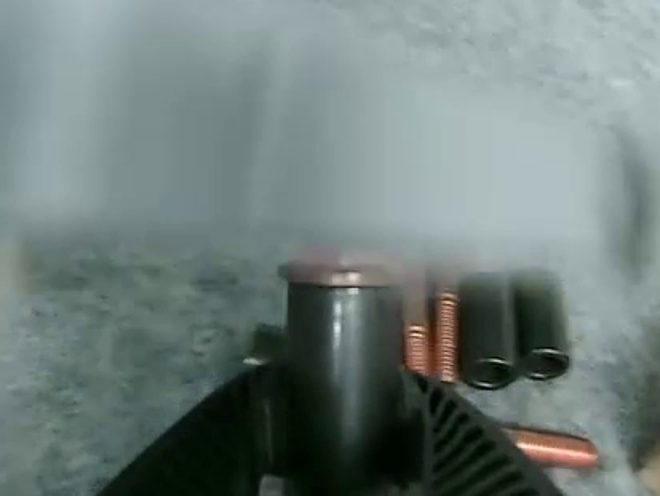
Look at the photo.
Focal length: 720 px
The distance between the camera and the black sleeve at (336,341) comes out to 110 mm.
The spot at pixel (528,197) sits 268 mm from the camera.
Seen from the camera, the copper bolt at (336,276) lies at a depth of 110 mm.
The distance between the camera and the spot at pixel (162,340) comes out to 203 mm.
The distance from the camera to the spot at pixel (13,125) is 241 mm.
Looking through the camera, the spot at pixel (459,32) is about 326 mm away.
